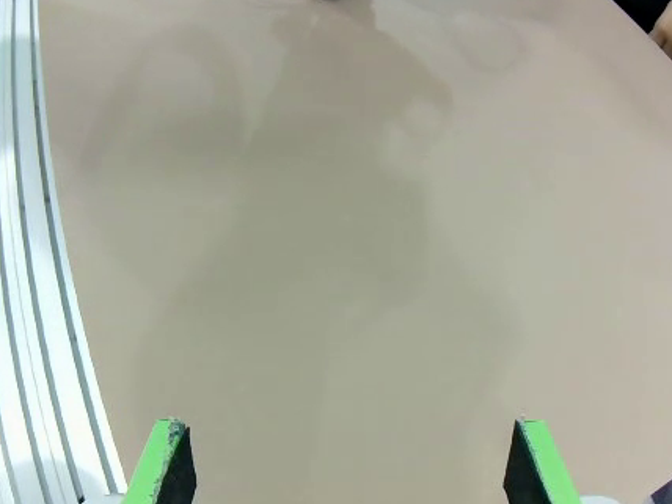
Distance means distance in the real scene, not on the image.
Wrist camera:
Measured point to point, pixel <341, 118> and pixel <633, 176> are 24.3 cm apart.
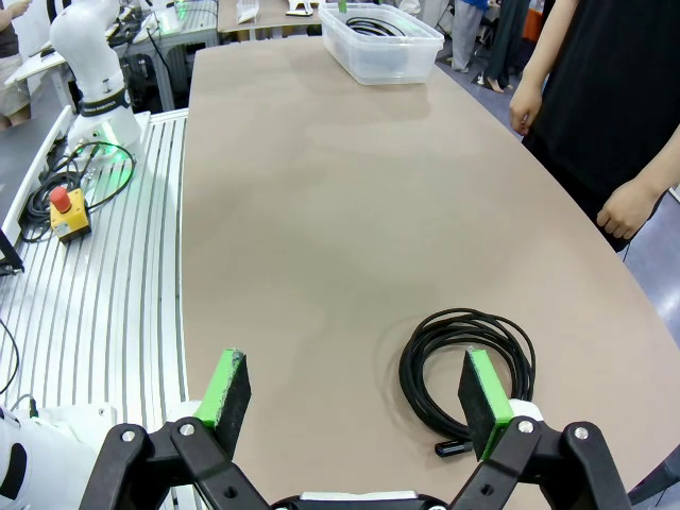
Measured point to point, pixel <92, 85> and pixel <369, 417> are 87.1 cm apart.
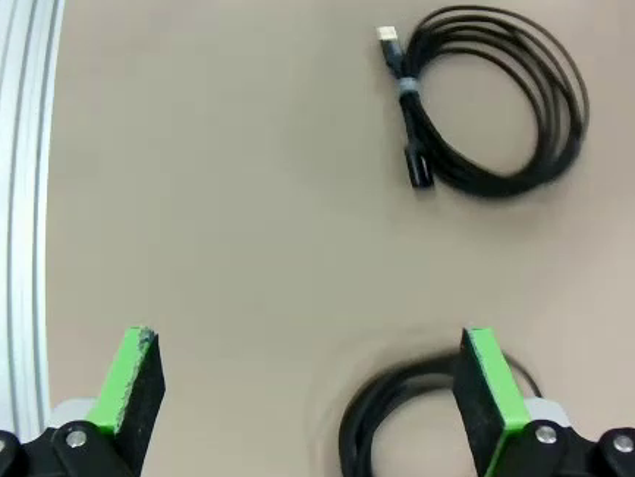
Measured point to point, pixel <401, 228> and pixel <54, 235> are 24.6 cm apart.
